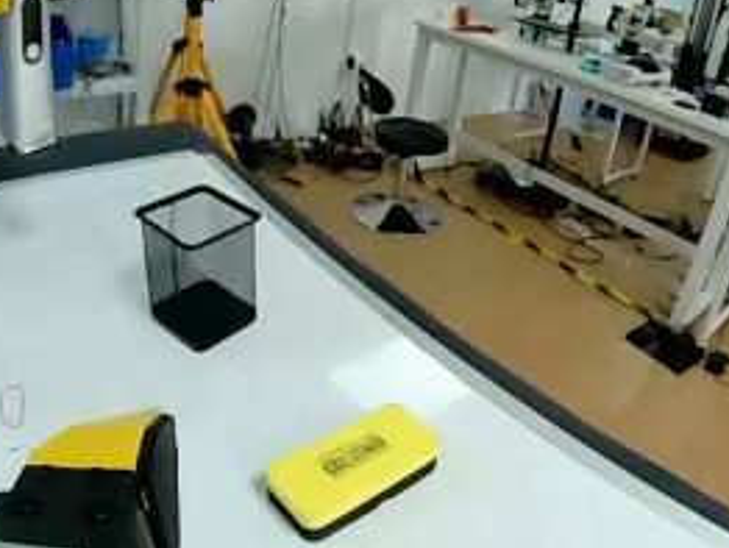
Q: How far apart are pixel <338, 426> and pixel <324, 70> in real space, point to point? Give it in m.
A: 2.71 m.
Q: Compute the depth of pixel <705, 401> in camera coordinates. Give it in m.
A: 1.52 m.
Q: depth from camera for pixel <340, 187>
Give it in m.
A: 2.62 m.
Q: Determine the distance from pixel <705, 401> to pixel <340, 187>. Give it in m.
A: 1.75 m.
Q: Would you say pixel <549, 465> is behind pixel <324, 70>, depth-wise, from the camera's view? True or false?
A: False.
